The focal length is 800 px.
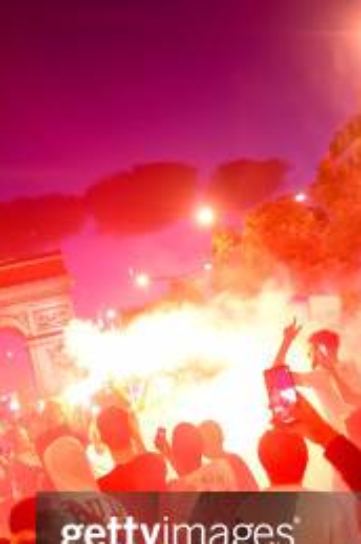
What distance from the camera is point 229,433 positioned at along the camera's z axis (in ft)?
38.2

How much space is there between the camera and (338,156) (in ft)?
112

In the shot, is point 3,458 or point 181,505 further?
point 3,458

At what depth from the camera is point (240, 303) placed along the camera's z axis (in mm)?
24083

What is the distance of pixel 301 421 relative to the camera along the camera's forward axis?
443 centimetres

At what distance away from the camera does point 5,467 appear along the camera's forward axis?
14223 millimetres

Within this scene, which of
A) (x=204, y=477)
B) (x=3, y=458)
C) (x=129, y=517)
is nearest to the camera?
(x=129, y=517)

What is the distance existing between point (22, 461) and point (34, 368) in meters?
61.4

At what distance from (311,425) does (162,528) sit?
990mm

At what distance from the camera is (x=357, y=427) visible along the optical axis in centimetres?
592

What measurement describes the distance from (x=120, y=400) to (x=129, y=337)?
1045cm

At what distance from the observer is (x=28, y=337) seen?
75.2 metres

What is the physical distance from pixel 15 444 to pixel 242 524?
42.2 ft

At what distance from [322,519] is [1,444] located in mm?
14792

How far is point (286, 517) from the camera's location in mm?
4095

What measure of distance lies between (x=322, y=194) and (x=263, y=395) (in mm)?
22597

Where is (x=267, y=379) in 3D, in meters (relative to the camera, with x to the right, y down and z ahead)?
(0.60, 0.74, 5.48)

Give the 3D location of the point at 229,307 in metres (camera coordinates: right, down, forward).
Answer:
(1.41, 1.07, 23.14)

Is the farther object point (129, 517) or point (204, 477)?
point (204, 477)

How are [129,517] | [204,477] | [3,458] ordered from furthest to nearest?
1. [3,458]
2. [204,477]
3. [129,517]

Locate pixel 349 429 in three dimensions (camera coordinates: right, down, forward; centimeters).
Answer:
(125, 117, 591)

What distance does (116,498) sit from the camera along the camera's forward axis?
521 centimetres
